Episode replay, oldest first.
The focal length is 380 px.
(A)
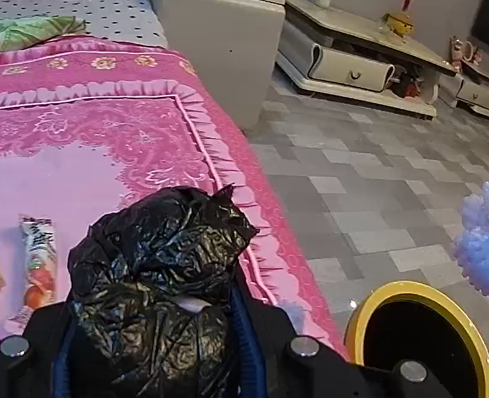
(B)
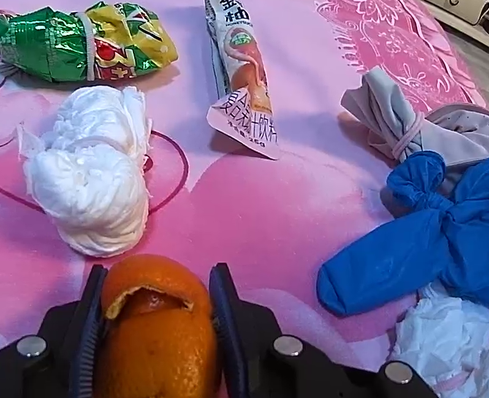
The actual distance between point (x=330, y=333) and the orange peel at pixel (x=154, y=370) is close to 7.8 cm.
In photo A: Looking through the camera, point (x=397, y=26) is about 250.2 cm away.
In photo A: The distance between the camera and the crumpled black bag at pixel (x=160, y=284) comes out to 9.5 cm.
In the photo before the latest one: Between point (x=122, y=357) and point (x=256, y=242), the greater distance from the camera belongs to point (x=256, y=242).
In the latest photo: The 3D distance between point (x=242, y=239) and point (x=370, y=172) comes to 8.3 cm.
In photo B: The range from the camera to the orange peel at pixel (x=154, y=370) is 8.0 cm.
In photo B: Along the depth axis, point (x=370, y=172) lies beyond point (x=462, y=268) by 5.5 cm.
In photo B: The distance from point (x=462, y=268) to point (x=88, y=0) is 28.0 cm.
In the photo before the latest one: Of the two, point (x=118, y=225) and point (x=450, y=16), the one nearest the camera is point (x=118, y=225).
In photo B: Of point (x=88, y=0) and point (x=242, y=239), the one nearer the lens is point (x=242, y=239).
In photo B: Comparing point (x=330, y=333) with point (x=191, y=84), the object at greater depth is point (x=191, y=84).
